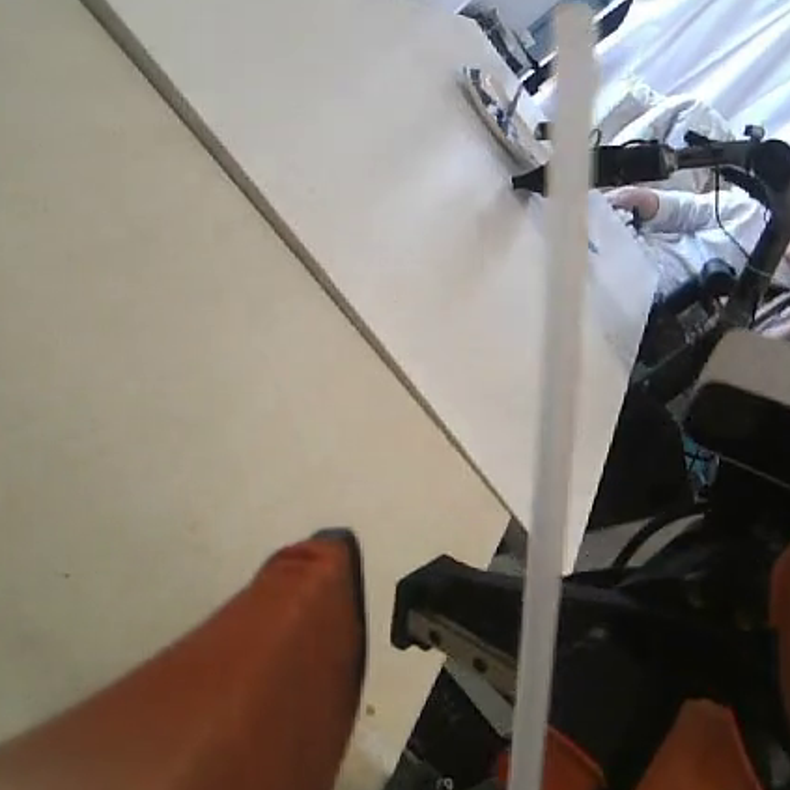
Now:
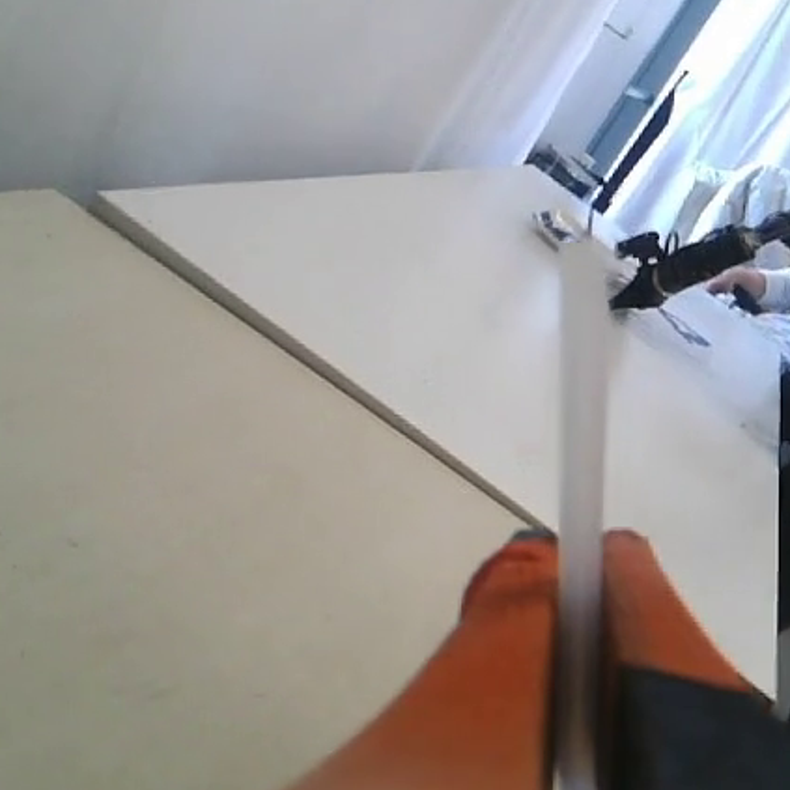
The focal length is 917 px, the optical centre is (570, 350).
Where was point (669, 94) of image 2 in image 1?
[627, 0]
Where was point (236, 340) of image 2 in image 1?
[123, 80]
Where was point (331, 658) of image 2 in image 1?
[154, 422]
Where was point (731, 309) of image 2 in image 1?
[626, 226]
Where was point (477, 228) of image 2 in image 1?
[403, 61]
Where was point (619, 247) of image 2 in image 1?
[539, 128]
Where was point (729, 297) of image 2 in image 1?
[627, 215]
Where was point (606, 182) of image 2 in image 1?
[540, 66]
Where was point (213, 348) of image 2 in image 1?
[97, 79]
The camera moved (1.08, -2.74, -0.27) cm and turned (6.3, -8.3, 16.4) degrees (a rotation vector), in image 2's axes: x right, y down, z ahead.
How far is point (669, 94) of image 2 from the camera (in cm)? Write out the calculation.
Same point in image 1: (627, 0)
Lens distortion: small
Without the rotation = (627, 0) rotated by (-6.3, 8.3, -16.4) degrees = (671, 86)
Parallax in y = 86 - 94 = -8 px, too small to triangulate
Depth by eye ≈ 355.0 cm
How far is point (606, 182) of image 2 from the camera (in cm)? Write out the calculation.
Same point in image 1: (540, 66)
Lens distortion: small
Without the rotation = (540, 66) rotated by (-6.3, 8.3, -16.4) degrees = (608, 173)
Parallax in y = 173 - 182 = -9 px, too small to triangulate
Depth by eye ≈ 361.6 cm
